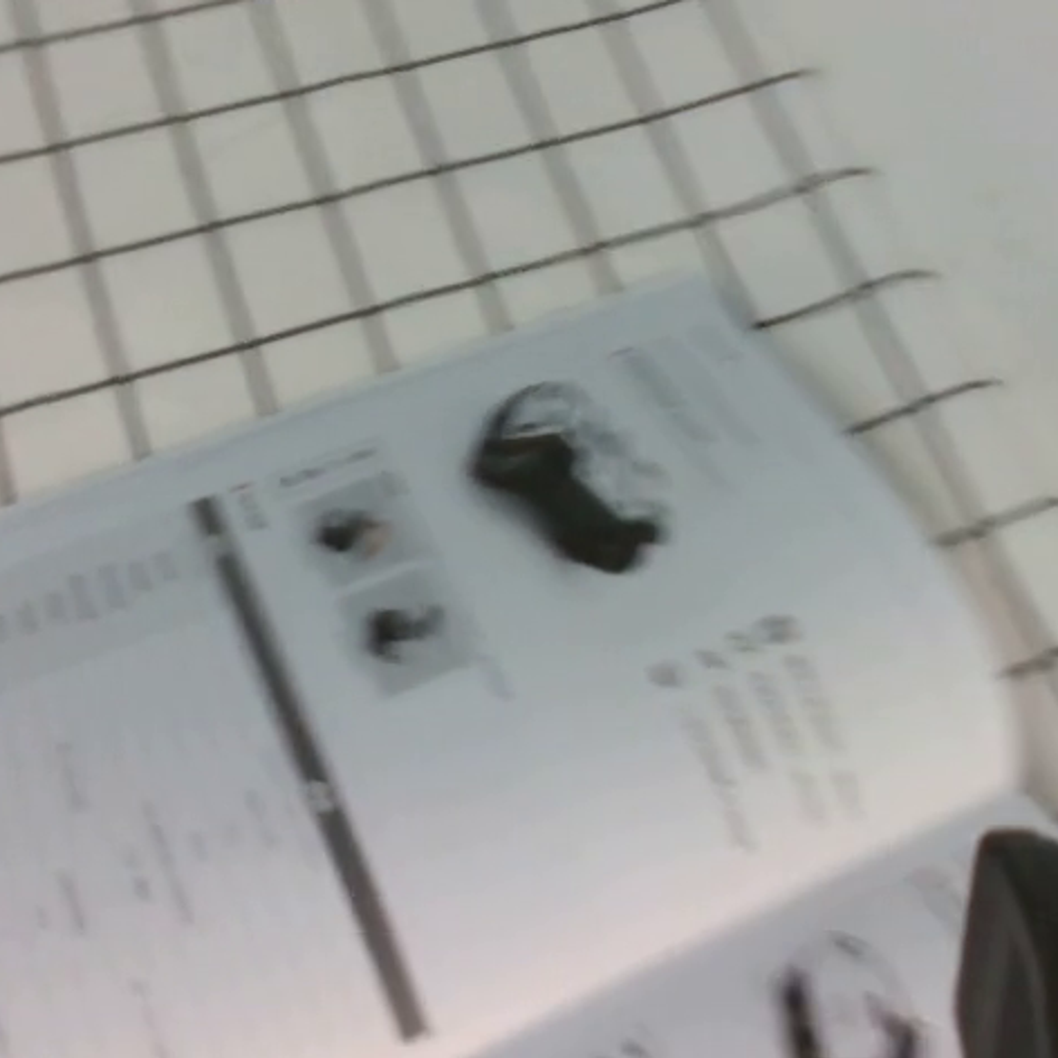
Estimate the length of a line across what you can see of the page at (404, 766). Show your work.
True size ≈ 18.9 cm
Opposite edges: (283, 420), (494, 1021)
Apparent size = √((494 − 283)² + (1021 − 420)²) = 637 px
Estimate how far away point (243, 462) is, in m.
0.411
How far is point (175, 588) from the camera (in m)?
0.380
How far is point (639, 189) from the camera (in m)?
0.491
